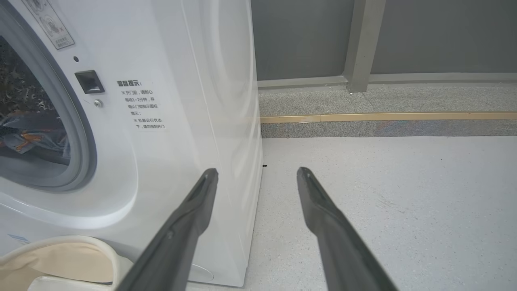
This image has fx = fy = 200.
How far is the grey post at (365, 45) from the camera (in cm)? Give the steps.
Physical size: about 12.5 cm
Edges: (348, 42), (375, 47)
Size in the image = sqrt((375 - 348)^2 + (47 - 42)^2) = 27 px
Distance from the camera = focal length * physical size / size in the image = 200 * 12.5 / 27 = 92.6 cm
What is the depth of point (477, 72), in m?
0.97
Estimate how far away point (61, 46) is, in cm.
17.3
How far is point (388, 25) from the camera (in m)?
0.90
